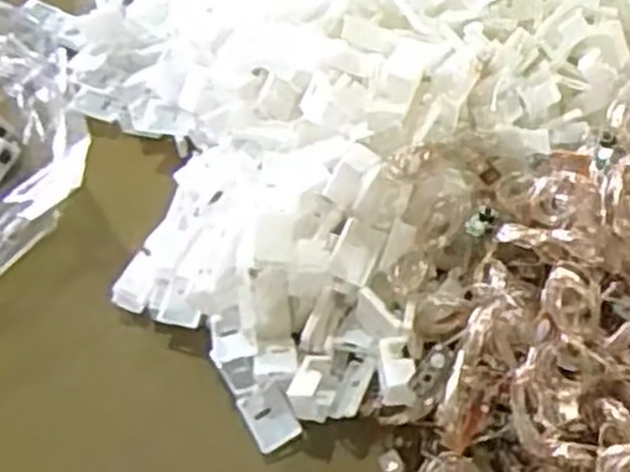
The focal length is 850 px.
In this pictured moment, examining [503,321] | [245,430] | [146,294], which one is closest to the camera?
[503,321]

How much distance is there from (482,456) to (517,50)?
0.669 feet

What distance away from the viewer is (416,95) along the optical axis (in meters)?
0.422

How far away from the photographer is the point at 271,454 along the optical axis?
37.8cm

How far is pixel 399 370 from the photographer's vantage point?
35.1 cm

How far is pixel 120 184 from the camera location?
489mm

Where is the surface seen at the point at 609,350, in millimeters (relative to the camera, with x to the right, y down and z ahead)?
(114, 45, 324)

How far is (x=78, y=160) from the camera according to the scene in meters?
0.416

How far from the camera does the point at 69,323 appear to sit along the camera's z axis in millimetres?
434

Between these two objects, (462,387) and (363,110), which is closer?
(462,387)

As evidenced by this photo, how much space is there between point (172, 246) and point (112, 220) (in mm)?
61

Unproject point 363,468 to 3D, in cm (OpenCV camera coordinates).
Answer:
(2.1, 10.1, 37.2)

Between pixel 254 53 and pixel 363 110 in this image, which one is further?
pixel 254 53

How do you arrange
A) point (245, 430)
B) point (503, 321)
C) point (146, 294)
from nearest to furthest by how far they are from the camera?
point (503, 321) < point (245, 430) < point (146, 294)

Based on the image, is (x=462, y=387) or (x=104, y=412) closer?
(x=462, y=387)

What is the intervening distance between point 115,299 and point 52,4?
0.260 meters

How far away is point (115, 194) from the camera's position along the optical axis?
484mm

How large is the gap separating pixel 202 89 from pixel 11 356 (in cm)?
16.0

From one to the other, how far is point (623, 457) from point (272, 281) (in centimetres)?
18.3

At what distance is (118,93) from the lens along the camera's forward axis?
1.694ft

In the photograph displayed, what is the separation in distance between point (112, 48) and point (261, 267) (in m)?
0.221

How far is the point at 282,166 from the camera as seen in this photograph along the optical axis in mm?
401

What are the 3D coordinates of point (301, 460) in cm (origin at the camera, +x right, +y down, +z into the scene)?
(-0.5, 9.8, 37.7)
